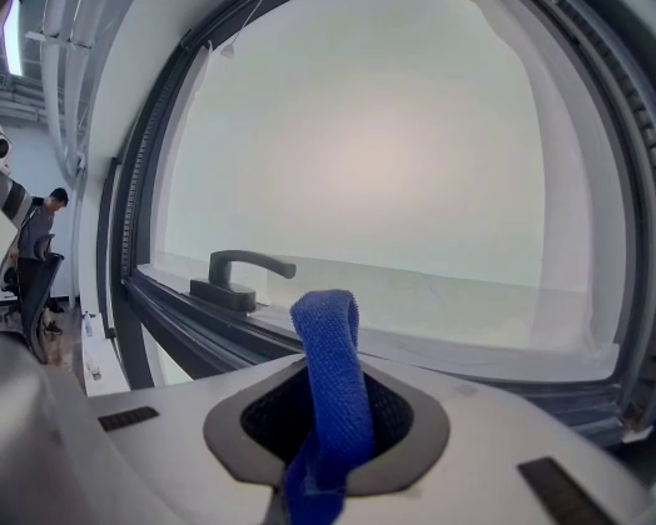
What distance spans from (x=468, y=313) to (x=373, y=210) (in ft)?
0.37

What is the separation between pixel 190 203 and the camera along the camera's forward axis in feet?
1.00

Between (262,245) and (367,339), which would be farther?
(262,245)

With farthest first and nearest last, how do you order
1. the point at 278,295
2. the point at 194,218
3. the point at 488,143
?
the point at 194,218 → the point at 278,295 → the point at 488,143

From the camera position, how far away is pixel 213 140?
0.28 meters

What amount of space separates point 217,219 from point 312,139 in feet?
0.60

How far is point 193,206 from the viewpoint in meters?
0.30

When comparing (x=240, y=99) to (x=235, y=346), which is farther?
(x=240, y=99)

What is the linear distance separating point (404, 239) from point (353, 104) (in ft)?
0.49

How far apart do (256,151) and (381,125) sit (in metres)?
0.16

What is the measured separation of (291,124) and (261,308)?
0.22 metres

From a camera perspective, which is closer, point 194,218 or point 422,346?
point 422,346

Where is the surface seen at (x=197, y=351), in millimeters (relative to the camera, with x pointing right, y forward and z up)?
(-121, 144, -82)

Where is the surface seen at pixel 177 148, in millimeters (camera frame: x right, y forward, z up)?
(-386, 364, 294)

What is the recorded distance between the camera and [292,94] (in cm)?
19.7

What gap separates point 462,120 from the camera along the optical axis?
117 mm

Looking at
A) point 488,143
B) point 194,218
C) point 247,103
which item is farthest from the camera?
point 194,218

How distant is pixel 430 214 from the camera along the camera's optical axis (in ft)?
0.44

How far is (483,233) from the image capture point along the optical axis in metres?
0.12

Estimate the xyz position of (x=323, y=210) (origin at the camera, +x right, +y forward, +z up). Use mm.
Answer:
(-4, 176, 50)

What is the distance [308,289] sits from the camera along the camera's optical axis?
0.18 m

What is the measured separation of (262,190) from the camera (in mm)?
214

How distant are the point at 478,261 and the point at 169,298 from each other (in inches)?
14.06
